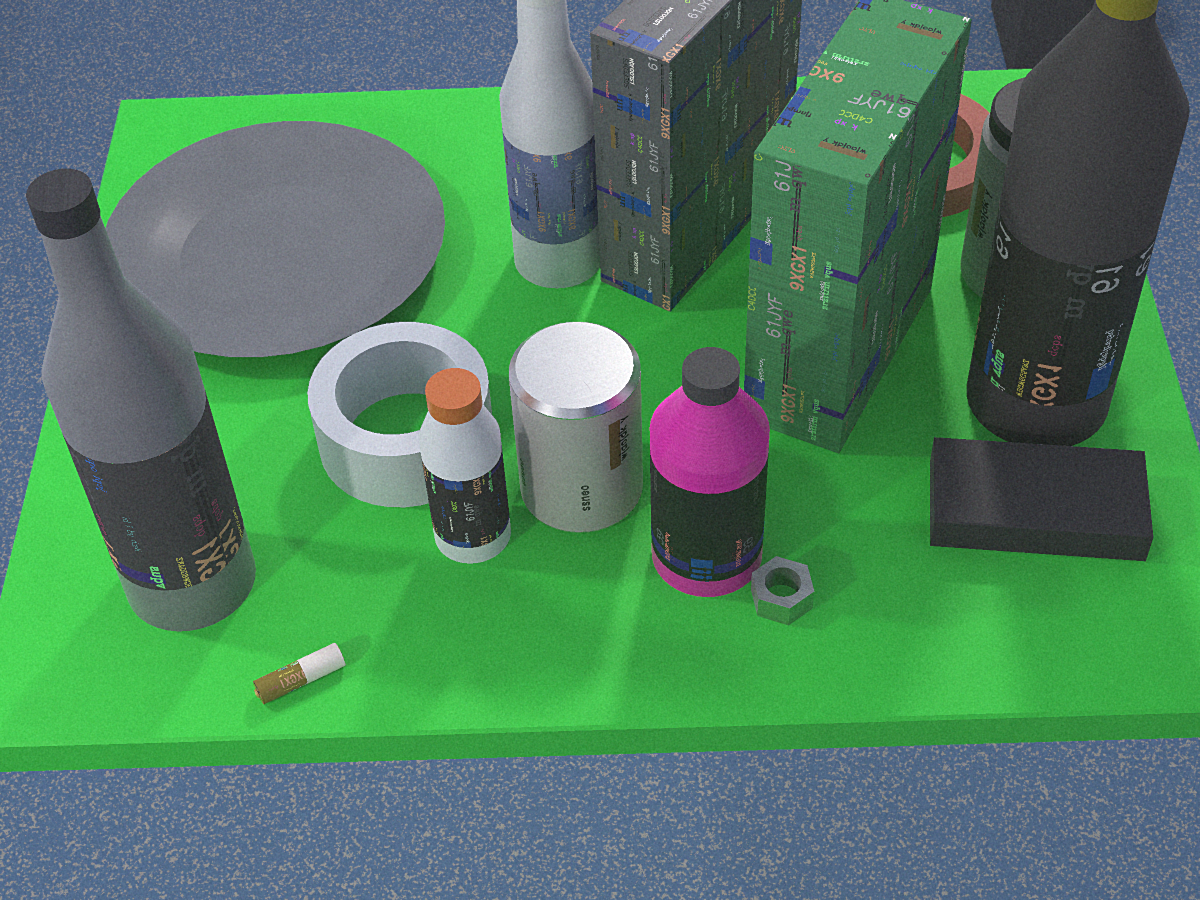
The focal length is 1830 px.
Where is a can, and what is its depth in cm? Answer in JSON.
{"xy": [578, 425], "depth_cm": 100.5}
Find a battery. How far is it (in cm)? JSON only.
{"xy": [298, 673], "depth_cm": 100.9}
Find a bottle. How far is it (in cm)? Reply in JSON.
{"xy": [137, 424], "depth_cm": 91.3}
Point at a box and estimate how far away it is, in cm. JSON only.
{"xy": [1040, 499], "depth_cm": 105.8}
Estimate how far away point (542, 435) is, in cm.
101.8
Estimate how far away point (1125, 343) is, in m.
1.071
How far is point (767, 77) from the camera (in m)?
1.175
